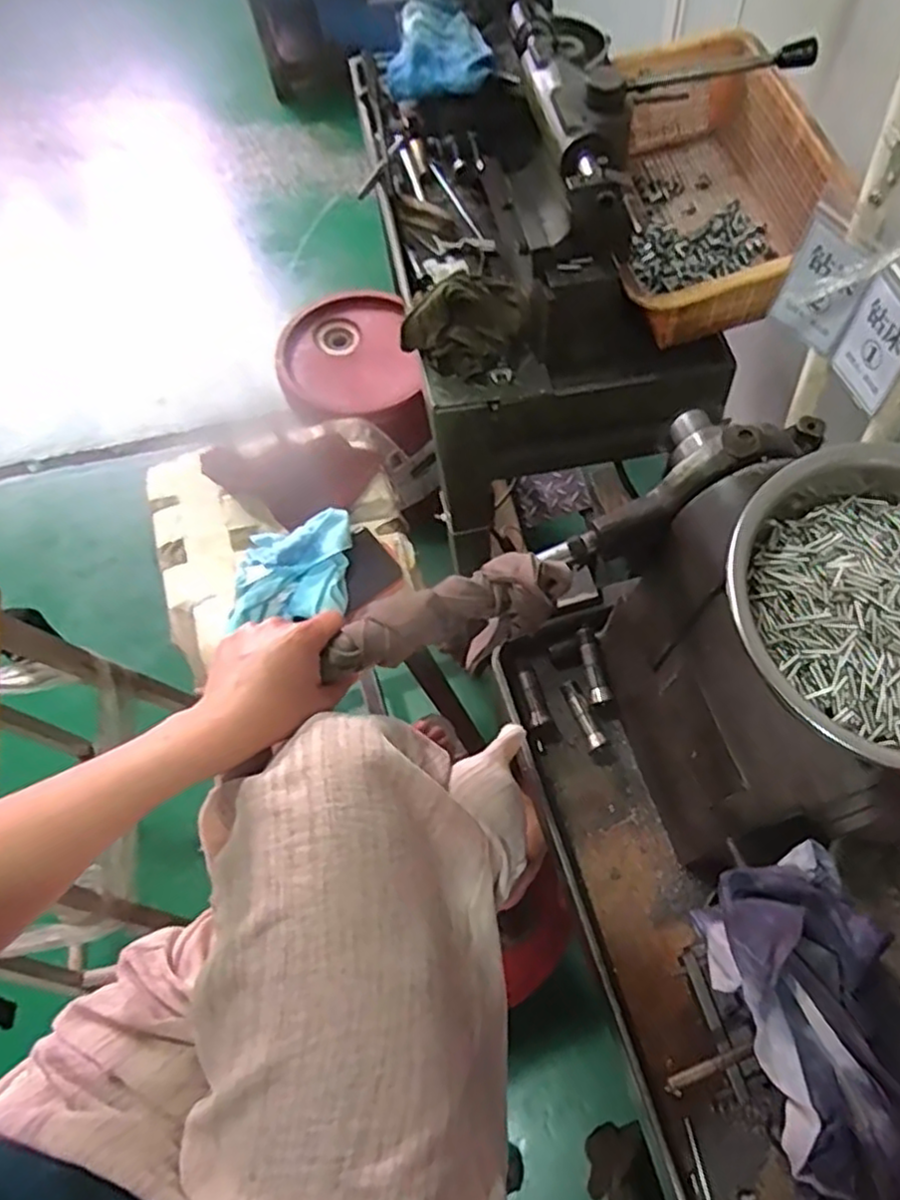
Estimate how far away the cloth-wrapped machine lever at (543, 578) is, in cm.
46.2
